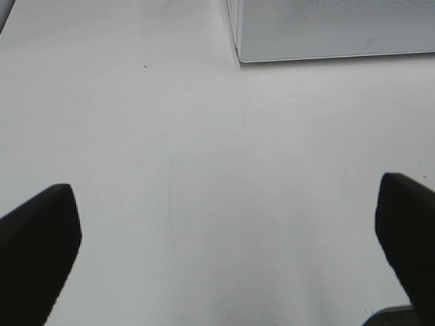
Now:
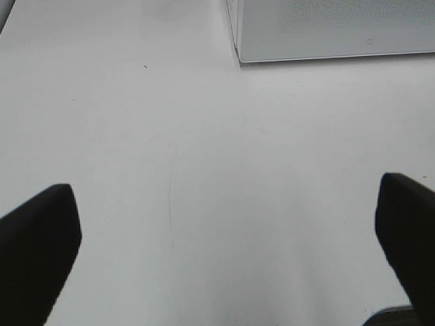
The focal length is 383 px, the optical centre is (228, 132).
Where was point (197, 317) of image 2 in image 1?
[197, 317]
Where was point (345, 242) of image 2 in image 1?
[345, 242]
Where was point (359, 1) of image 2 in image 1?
[359, 1]
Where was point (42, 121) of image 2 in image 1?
[42, 122]
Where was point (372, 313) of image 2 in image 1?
[372, 313]
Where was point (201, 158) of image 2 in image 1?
[201, 158]
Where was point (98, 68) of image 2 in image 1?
[98, 68]
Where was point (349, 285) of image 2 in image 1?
[348, 286]
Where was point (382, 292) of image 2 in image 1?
[382, 292]
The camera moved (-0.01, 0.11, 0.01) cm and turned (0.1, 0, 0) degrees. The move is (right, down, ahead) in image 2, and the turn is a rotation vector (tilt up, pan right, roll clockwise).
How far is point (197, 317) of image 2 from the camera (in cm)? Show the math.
Match in image 1: (197, 317)
Lens distortion: small
Without the rotation = (197, 317) rotated by (-0.1, 0, 0) degrees = (197, 318)
Shift in y = 318 − 317 = 1 px, too small to triangulate
Depth ≈ 33.4 cm
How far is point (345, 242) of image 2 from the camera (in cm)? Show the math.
Match in image 1: (345, 242)
Lens distortion: small
Without the rotation = (345, 242) rotated by (-0.1, 0, 0) degrees = (345, 243)
Shift in y = 243 − 242 = 1 px, too small to triangulate
Depth ≈ 38.0 cm
